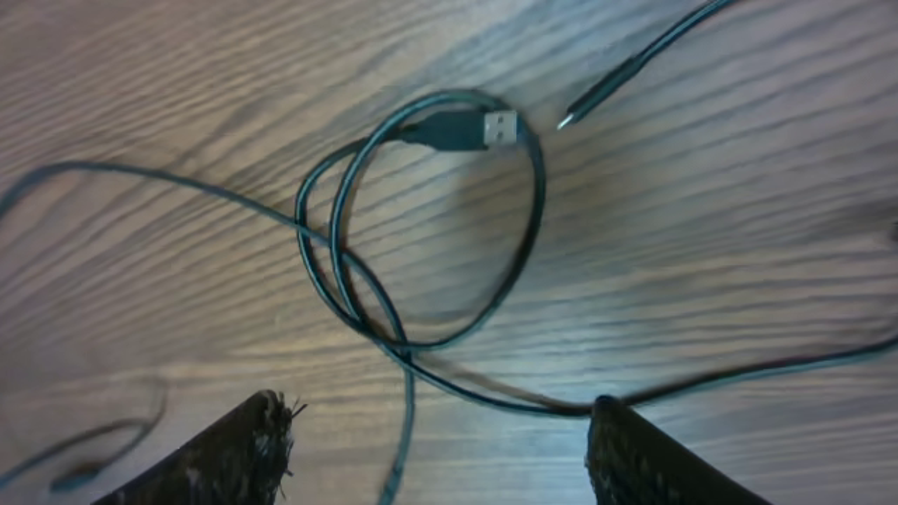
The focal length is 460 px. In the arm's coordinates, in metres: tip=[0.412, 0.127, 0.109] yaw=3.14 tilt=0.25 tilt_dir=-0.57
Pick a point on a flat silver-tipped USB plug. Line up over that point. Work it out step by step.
Flat silver-tipped USB plug: pixel (474, 132)
Where the gripper would land: (500, 252)
Gap right in the image ≈ -0.012 m
Gap up in the image ≈ 0.052 m
Image right, in the arm's axes = (cos(yaw), sin(yaw)) = (cos(3.14), sin(3.14)) = (-1.000, 0.002)
Image up, in the arm's axes = (-sin(yaw), cos(yaw)) = (-0.002, -1.000)
Move = gap right · image right + gap up · image up = -0.012 · (-1.000, 0.002) + 0.052 · (-0.002, -1.000) = (0.012, -0.052) m
New position = tip + move = (0.412, 0.127) + (0.012, -0.052) = (0.424, 0.075) m
Length of the move = √(0.012² + (-0.052)²) = 0.053 m
Lined up before moving (within 0.02 m)? 0.053 ≥ 0.02, so no
